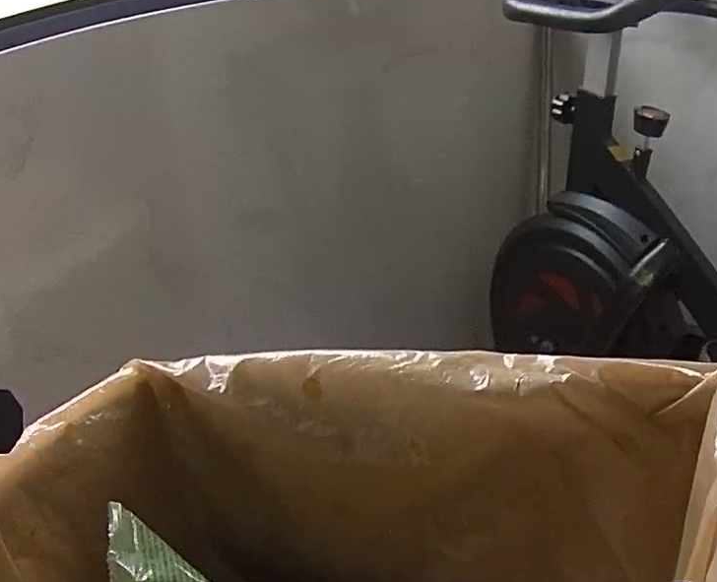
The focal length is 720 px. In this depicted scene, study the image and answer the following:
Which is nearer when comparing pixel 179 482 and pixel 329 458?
pixel 329 458

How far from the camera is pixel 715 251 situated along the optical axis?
4.037ft

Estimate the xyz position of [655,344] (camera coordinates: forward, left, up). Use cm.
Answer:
(106.1, -45.0, -7.3)

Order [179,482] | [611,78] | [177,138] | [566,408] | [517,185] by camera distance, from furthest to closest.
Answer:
[517,185] → [177,138] → [611,78] → [179,482] → [566,408]

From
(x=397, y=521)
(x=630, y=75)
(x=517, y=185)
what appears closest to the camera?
(x=397, y=521)

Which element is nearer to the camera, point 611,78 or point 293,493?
point 293,493

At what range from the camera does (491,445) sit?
0.952 ft

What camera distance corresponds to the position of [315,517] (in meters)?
0.335

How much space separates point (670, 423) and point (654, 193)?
0.846 m

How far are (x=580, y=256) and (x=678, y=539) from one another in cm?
91.7

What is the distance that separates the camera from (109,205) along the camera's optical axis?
1127 mm

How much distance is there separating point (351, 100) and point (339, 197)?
175 mm

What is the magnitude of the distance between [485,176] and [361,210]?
0.912 feet

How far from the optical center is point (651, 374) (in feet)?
0.857

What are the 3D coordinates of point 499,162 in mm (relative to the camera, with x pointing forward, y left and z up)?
(1459, -277, 263)

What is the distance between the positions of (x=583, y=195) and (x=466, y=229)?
1.144 feet

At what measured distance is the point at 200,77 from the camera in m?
1.157

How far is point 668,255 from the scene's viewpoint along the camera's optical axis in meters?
1.006

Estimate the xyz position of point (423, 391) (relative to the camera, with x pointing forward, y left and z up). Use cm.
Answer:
(29.7, -2.6, -4.1)

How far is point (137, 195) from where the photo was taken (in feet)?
3.757

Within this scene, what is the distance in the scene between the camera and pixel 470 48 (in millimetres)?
1374

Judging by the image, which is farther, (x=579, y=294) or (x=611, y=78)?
(x=579, y=294)

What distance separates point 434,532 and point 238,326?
99.1cm
